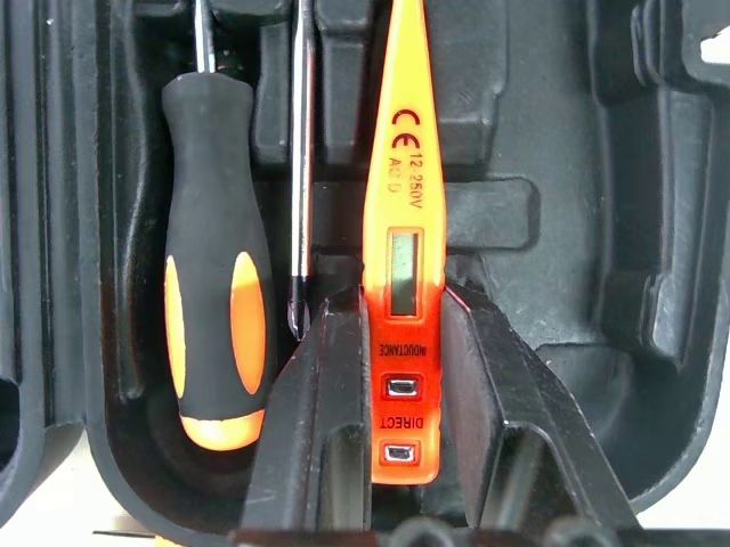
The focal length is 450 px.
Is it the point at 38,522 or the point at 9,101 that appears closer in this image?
the point at 9,101

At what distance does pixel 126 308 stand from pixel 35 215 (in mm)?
25

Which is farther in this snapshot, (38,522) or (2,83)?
(38,522)

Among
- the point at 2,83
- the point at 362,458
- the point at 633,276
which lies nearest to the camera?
the point at 362,458

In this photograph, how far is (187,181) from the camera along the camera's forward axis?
0.097 metres

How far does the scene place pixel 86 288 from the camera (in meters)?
0.091

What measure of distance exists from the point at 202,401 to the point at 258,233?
38 millimetres

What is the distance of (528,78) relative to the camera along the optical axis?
0.118m

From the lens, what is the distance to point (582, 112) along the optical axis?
11.9 cm

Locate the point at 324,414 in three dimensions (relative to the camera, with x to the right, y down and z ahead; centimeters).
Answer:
(-0.6, 1.8, 6.0)

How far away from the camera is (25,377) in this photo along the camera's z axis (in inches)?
3.60

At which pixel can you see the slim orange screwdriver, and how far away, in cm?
(400,228), 9.1 cm

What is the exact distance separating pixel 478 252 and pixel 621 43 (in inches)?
2.42

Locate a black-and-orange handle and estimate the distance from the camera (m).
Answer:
(215, 329), 0.096 m

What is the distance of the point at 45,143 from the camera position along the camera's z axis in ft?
0.294

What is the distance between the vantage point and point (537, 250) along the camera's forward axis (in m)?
0.121

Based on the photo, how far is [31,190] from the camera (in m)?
0.089

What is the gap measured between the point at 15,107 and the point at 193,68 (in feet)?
0.119

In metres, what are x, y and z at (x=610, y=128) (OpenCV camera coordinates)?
(0.064, -0.040, 0.117)
